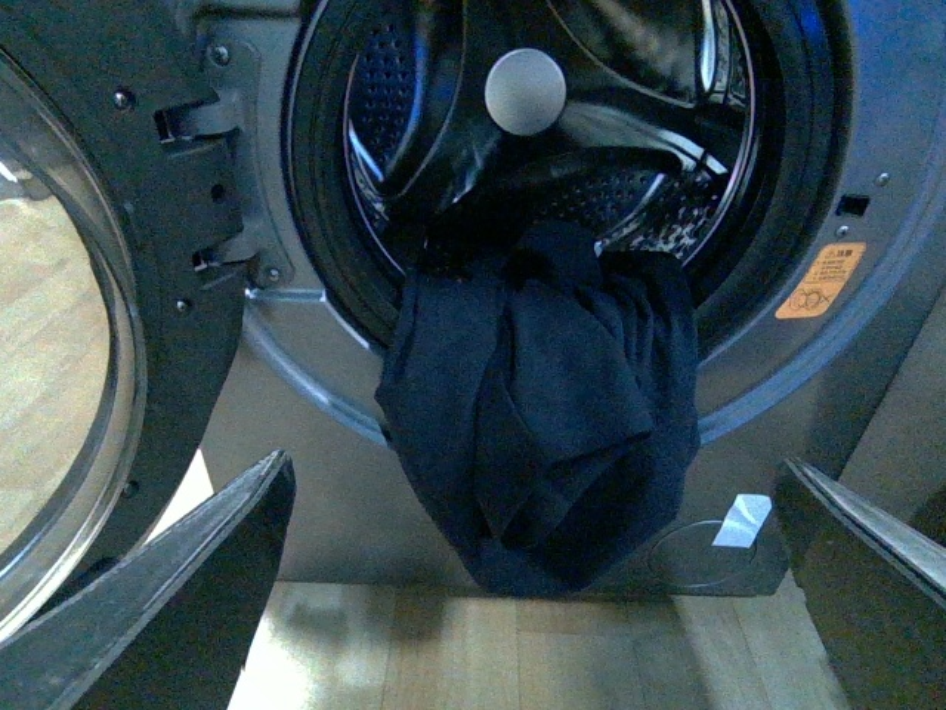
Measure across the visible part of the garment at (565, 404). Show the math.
Physical size ≈ 24.2 cm
Edges: (402, 467), (696, 355)
Size in the image = sqrt((696 - 402)^2 + (467 - 355)^2) = 315 px
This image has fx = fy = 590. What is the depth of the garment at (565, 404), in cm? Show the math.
Distance from the camera = focal length * physical size / size in the image = 590 * 24.2 / 315 = 45.3 cm
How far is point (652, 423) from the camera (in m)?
0.414
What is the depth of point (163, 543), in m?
0.075
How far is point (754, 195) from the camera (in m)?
0.455
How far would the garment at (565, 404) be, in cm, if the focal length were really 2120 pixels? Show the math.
Distance from the camera = focal length * physical size / size in the image = 2120 * 24.2 / 315 = 162.9 cm
